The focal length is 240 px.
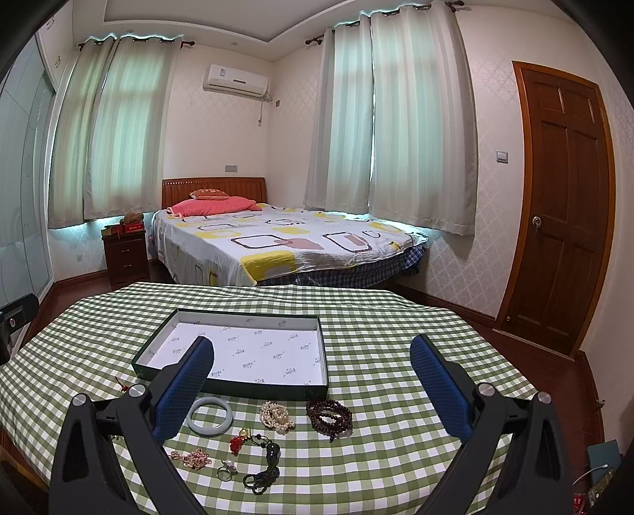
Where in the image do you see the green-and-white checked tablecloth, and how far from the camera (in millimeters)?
[396, 357], 436 millimeters

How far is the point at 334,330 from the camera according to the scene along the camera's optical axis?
52.5cm

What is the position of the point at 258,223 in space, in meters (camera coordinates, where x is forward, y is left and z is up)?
(1.600, 0.343, 0.328)

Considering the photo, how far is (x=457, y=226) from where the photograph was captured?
1.427 metres

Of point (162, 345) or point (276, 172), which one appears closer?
point (162, 345)

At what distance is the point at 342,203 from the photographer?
6.907 feet

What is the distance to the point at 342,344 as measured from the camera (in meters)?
0.478

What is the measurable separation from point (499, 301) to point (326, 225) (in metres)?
1.380

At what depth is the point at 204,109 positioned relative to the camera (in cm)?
220.5

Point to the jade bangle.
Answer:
[210,414]

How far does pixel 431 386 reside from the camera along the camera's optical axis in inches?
3.34

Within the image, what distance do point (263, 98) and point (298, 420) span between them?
11.459ft

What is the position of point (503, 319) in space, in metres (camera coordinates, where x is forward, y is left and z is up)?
(1.311, -1.389, -0.346)

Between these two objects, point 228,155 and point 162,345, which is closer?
point 162,345

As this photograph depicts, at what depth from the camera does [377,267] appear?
1304 mm

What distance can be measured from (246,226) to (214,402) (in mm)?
1269

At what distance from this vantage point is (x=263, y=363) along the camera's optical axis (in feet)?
1.339

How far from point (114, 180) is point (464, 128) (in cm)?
306.7

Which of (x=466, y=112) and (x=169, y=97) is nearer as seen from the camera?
(x=466, y=112)

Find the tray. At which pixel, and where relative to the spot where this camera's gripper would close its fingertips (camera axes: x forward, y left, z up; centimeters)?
(238,386), offset (18.4, 10.4, -13.0)
